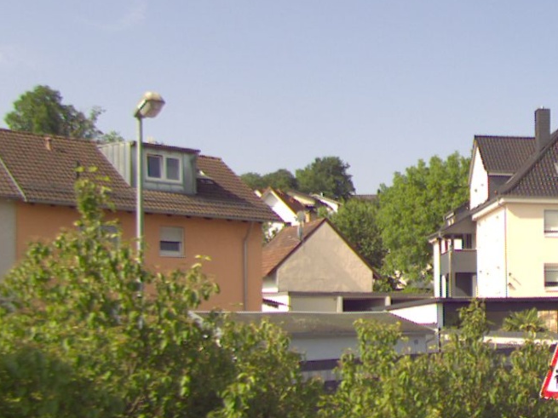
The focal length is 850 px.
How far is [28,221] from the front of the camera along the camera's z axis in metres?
28.9

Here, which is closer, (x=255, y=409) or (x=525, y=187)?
(x=255, y=409)

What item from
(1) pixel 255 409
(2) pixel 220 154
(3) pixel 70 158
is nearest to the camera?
(1) pixel 255 409

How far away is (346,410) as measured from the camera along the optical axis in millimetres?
5865

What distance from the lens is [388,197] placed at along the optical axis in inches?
3098

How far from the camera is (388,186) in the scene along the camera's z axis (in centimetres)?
7829

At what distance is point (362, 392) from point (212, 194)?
27185 mm

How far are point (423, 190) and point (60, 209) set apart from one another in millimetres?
48862

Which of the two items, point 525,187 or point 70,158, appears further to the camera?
point 525,187

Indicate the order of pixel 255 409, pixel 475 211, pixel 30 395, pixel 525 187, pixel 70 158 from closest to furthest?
1. pixel 30 395
2. pixel 255 409
3. pixel 70 158
4. pixel 525 187
5. pixel 475 211

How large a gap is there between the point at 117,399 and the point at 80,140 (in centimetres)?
3031

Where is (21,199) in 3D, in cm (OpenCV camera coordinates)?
(-764, -16, 2887)

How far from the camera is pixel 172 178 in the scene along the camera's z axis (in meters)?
32.4

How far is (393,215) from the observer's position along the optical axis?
2942 inches

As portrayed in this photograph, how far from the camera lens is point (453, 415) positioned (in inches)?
259

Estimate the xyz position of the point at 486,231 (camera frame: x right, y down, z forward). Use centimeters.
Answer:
(1159, 113, 4661)

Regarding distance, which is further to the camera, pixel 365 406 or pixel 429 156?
pixel 429 156

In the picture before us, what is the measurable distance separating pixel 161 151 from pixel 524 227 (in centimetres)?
1915

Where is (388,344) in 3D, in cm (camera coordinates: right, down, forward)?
(77, 92, 595)

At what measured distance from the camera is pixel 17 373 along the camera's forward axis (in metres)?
4.37

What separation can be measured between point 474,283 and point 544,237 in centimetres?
873

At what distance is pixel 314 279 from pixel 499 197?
12284 millimetres

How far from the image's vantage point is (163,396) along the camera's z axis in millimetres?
4879
